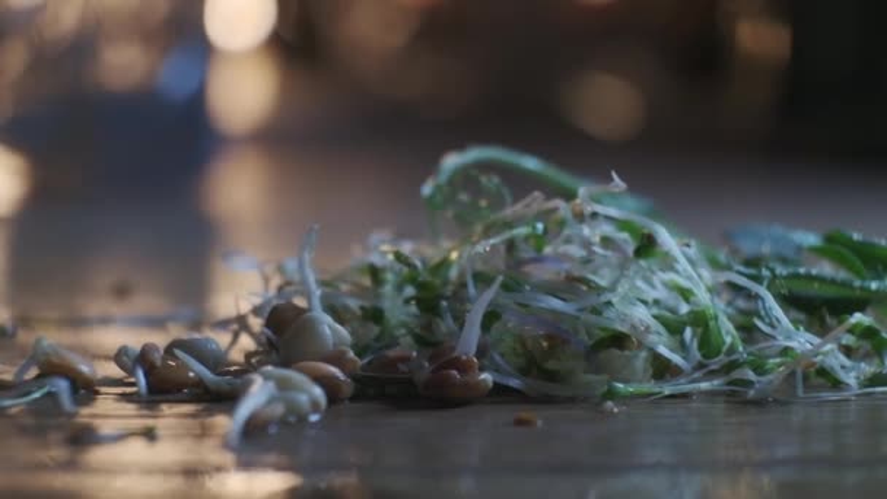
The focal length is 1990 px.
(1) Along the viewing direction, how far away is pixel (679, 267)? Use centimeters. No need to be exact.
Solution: about 19 centimeters
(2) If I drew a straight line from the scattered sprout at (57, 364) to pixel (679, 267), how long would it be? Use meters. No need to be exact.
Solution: about 0.06 meters
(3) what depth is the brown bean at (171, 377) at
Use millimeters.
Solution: about 181 millimeters
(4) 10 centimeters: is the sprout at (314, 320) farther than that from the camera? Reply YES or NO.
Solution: YES
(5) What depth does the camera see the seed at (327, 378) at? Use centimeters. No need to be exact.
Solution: about 18 centimeters
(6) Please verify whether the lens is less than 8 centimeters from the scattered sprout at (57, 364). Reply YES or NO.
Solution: NO
